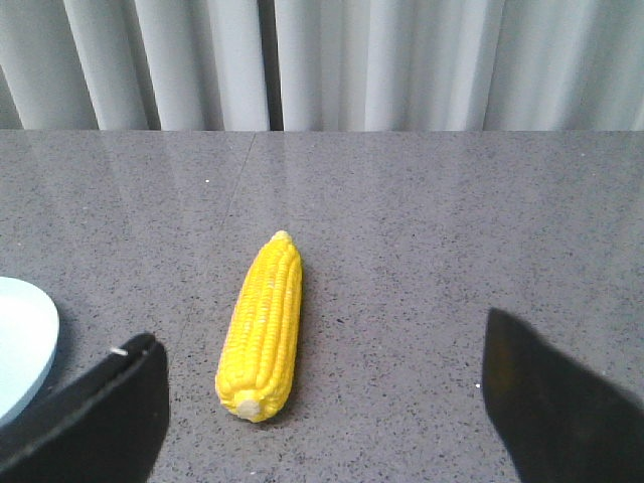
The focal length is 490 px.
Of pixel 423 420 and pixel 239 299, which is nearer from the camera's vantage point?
pixel 423 420

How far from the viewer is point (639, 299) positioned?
1.350 ft

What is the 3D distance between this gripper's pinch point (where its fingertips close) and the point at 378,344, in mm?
269

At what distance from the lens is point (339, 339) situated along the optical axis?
0.381 m

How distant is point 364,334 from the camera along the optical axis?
1.262 feet

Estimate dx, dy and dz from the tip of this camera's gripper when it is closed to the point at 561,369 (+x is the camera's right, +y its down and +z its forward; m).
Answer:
(0.041, -0.007, -0.027)

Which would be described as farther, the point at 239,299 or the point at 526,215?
the point at 526,215

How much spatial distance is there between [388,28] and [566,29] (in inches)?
8.56

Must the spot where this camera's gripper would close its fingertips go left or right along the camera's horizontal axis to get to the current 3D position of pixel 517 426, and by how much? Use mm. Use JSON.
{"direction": "right", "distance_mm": 37}

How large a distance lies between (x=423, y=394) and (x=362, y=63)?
0.454 m

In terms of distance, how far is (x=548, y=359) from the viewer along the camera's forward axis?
0.093 m

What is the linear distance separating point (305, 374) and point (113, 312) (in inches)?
6.78

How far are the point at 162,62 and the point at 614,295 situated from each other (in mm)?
582

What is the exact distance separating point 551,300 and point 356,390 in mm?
188

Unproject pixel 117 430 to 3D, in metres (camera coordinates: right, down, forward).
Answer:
(-0.037, 0.037, 0.091)

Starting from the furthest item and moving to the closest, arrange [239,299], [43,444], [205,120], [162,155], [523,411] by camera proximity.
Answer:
[205,120] > [162,155] > [239,299] > [523,411] > [43,444]

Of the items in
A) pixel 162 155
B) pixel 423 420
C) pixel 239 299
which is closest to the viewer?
pixel 423 420

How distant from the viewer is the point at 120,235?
1.633 feet

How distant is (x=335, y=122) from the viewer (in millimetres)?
713

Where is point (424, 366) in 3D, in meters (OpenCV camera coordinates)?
(0.076, 0.099, 0.359)

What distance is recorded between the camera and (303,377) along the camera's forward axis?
1.158 feet

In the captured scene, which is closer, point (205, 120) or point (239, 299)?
point (239, 299)

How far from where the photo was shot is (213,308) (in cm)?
41.1

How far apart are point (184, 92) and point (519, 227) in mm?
471

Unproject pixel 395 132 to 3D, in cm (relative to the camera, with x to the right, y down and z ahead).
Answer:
(10.7, -13.5, 68.7)

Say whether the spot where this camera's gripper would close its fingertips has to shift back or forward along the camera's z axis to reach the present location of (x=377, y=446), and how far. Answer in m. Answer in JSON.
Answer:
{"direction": "forward", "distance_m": 0.193}

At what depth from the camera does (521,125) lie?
69.9cm
